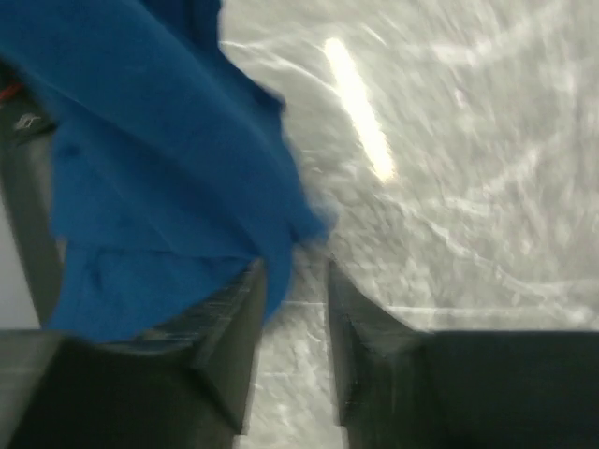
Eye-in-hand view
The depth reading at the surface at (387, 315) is 9.1 cm.
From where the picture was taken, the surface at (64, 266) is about 43.0 cm away.
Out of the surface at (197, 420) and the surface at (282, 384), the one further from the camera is the surface at (282, 384).
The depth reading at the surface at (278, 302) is 37.5 cm.
